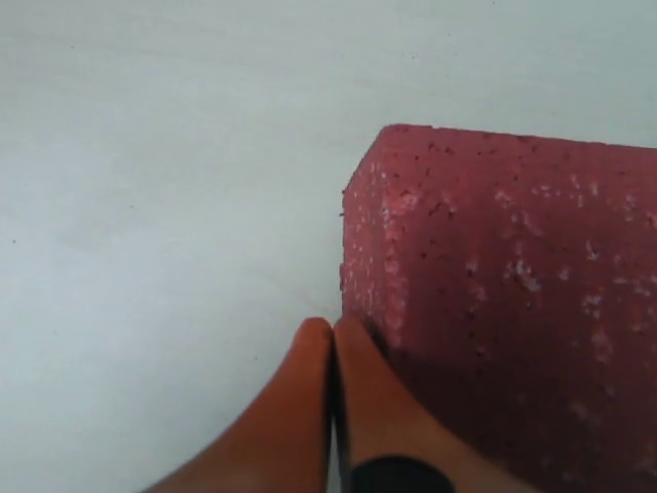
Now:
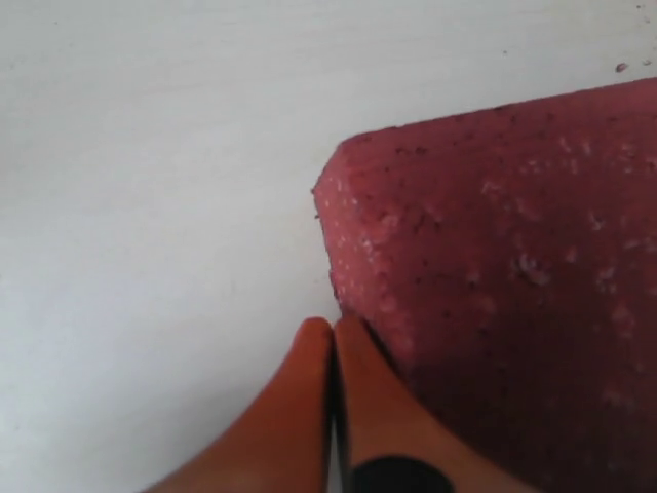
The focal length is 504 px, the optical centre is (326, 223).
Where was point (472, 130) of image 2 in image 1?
moved
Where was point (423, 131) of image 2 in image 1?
moved
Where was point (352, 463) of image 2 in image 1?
on the gripper
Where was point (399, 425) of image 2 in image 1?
on the gripper
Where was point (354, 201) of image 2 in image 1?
moved
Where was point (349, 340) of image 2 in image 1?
on the gripper
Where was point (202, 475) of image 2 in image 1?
on the gripper
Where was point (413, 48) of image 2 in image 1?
out of view
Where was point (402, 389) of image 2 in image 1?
on the gripper
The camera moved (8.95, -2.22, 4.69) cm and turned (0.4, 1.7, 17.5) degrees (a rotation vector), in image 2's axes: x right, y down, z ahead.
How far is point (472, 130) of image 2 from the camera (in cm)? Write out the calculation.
Same point in image 1: it moved, so can't triangulate
Estimated depth: about 10.9 cm
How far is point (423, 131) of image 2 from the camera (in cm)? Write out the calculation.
Same point in image 1: it moved, so can't triangulate
Estimated depth: about 10.9 cm
